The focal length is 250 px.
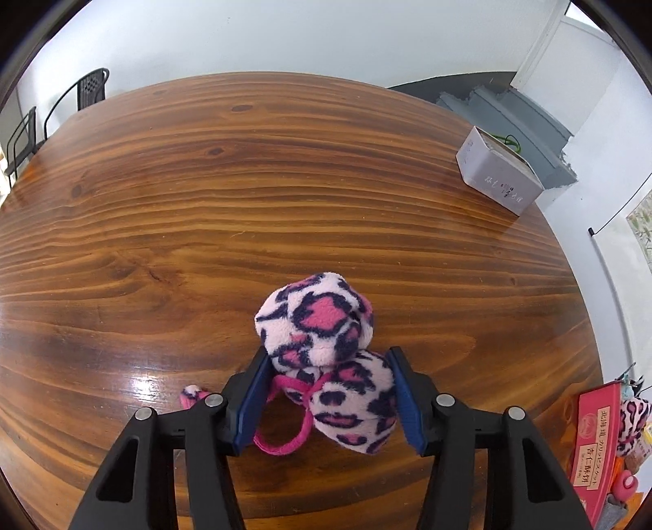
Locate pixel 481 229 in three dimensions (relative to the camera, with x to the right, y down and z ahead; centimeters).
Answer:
(15.9, -6.1, 22.4)

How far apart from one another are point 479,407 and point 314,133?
0.299 meters

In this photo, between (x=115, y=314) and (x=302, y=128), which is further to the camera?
(x=302, y=128)

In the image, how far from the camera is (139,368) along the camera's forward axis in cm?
10.7

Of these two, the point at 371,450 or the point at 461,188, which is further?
the point at 461,188

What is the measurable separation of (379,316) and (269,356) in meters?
0.076

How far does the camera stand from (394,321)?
154 mm

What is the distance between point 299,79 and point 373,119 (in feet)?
0.610

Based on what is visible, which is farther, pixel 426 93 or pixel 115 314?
pixel 426 93

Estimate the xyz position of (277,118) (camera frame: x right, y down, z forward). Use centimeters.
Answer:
(-6.3, -20.2, 24.6)

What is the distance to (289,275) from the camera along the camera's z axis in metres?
0.154

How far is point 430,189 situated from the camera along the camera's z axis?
0.233m

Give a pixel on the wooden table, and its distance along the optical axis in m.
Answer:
(204, 224), 0.159 m

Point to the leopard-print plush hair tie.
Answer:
(326, 359)

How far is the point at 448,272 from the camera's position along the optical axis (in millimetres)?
184

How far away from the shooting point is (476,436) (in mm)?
61

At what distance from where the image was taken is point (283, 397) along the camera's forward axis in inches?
4.75

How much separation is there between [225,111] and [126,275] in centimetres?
24.4

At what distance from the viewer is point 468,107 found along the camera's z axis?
3.905 feet
